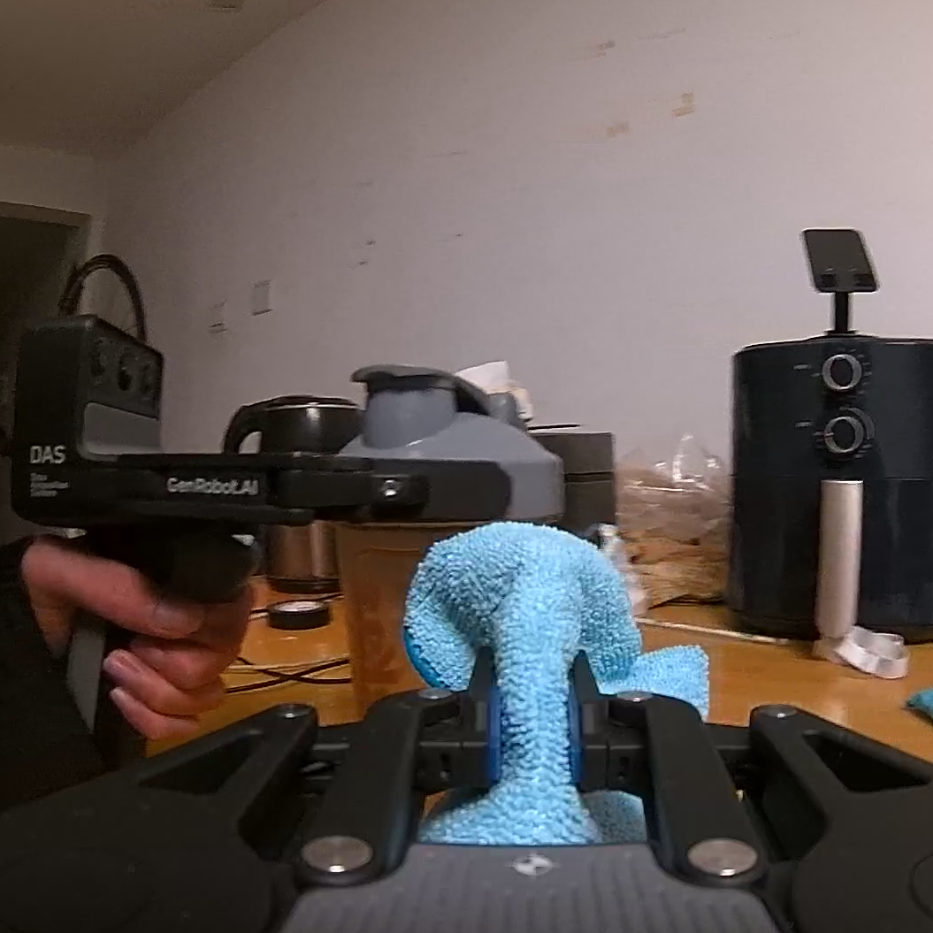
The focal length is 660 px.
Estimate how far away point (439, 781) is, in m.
0.089
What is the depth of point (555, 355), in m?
1.235
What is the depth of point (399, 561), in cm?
22.9
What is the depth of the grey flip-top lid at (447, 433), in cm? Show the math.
Real size ≈ 7.7 cm
Endpoints: (367, 401), (561, 479)
Size in the image = √((561 - 367)² + (479 - 401)²) = 209 px
Distance from the camera = focal length × real size / size in the image = 660 × 7.7 / 209 = 24.3 cm
